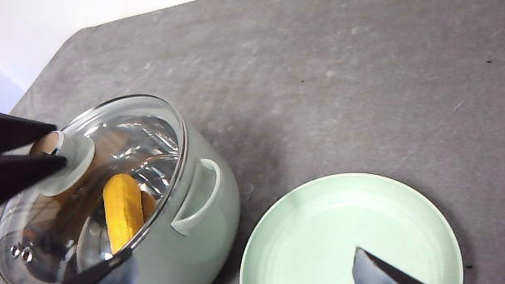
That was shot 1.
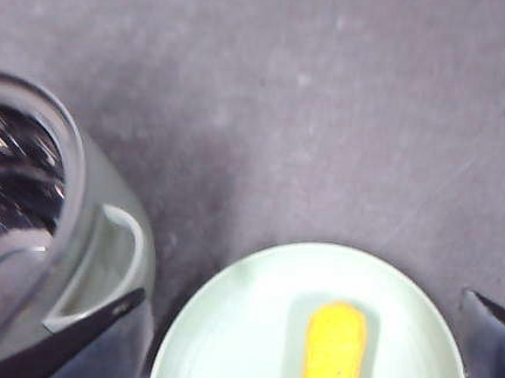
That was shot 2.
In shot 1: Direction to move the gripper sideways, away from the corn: right.
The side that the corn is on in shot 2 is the right.
